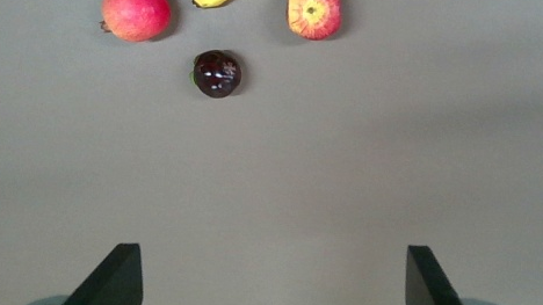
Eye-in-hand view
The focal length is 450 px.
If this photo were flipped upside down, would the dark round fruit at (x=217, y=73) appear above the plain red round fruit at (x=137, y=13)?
yes
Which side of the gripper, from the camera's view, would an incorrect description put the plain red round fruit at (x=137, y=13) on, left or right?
right
